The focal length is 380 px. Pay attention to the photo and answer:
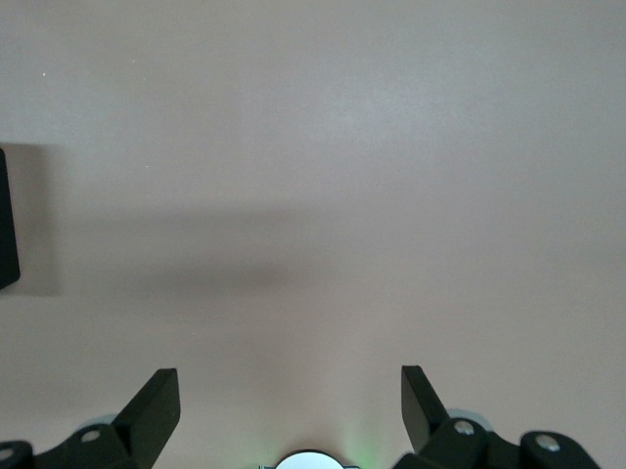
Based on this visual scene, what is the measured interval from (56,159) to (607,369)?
39.05 inches

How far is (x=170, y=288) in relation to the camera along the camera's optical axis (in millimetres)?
639

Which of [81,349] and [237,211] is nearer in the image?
[237,211]

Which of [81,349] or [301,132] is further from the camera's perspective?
[81,349]

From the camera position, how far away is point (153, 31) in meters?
0.550

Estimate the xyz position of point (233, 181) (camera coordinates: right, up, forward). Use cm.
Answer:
(-12.9, 8.6, 59.7)

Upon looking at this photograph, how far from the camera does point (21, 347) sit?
2.197ft

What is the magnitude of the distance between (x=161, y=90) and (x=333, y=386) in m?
0.566

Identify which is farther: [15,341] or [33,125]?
[15,341]

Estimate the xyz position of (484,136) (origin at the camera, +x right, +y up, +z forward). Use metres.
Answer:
(0.258, 0.152, 0.574)

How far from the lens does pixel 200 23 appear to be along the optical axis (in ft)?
1.791

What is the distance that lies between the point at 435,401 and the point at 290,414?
63.7cm

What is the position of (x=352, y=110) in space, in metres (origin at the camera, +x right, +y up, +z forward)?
(0.056, 0.189, 0.569)

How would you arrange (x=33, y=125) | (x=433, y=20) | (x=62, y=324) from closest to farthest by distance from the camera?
(x=433, y=20)
(x=33, y=125)
(x=62, y=324)

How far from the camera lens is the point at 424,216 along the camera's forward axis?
604mm

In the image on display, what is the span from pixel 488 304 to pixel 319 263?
0.294 meters

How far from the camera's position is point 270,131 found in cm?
57.8

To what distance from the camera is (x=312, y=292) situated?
25.03 inches

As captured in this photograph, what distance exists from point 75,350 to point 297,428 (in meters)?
0.424

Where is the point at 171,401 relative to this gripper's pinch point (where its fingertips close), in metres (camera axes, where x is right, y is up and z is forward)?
(-0.044, -0.004, -0.019)

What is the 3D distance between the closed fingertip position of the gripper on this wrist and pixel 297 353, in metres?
0.519

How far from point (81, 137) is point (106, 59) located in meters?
0.125

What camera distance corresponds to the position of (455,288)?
24.78 inches

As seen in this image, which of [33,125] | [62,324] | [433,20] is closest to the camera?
[433,20]

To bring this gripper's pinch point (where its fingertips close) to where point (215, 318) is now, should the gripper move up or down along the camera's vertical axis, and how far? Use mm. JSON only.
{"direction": "down", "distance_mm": 81}

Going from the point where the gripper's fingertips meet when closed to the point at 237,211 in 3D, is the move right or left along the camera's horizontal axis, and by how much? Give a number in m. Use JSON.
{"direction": "left", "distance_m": 0.115}

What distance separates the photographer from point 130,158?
1.942 feet
